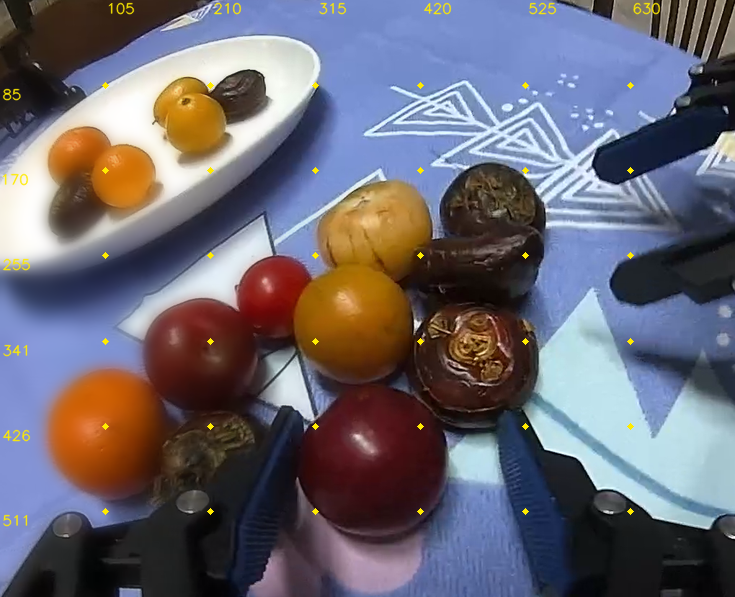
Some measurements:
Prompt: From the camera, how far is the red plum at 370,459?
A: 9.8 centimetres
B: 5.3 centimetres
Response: A

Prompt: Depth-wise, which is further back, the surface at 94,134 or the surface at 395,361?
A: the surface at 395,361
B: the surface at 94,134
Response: B

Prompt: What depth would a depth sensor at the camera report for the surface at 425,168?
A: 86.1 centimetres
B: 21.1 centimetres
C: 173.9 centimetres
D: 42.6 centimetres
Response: B

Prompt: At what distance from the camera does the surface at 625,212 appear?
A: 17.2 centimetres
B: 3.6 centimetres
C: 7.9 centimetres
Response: A

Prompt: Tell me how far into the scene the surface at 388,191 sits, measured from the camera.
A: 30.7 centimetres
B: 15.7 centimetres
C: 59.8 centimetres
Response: B

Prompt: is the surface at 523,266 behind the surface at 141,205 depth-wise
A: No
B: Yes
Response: A

